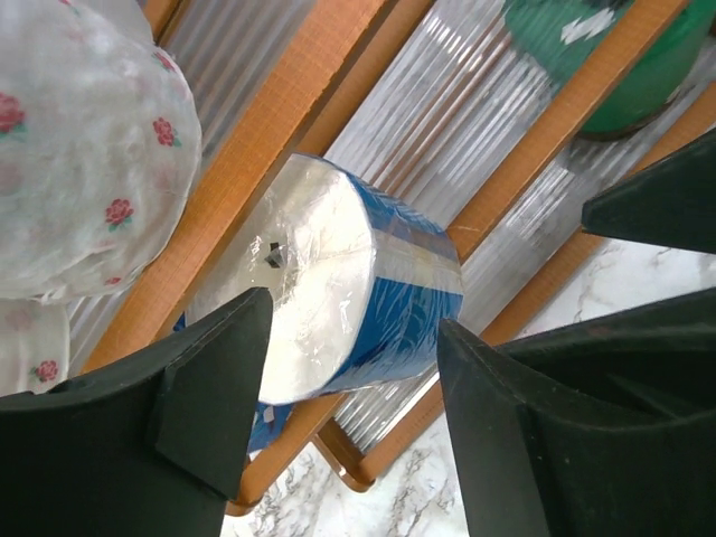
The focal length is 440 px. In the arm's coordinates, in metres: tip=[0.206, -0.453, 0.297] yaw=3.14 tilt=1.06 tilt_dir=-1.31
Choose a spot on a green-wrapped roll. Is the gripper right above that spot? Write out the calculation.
Green-wrapped roll: pixel (653, 81)
Going straight down, the gripper lands at: (360, 328)
Gap right in the picture ≈ 0.130 m
Gap up in the picture ≈ 0.155 m
Picture right, in the arm's axes = (cos(yaw), sin(yaw)) = (cos(3.14), sin(3.14)) = (-1.000, 0.002)
Picture up, in the arm's axes = (-sin(yaw), cos(yaw)) = (-0.002, -1.000)
Move = gap right · picture right + gap up · picture up = 0.130 · (-1.000, 0.002) + 0.155 · (-0.002, -1.000) = (-0.130, -0.155) m
Goal = tip + move = (0.206, -0.453) + (-0.130, -0.155) = (0.076, -0.608) m
Distance to move = √((-0.130)² + (-0.155)²) = 0.202 m
Lined up (within 0.02 m)? 0.202 ≥ 0.02, so no
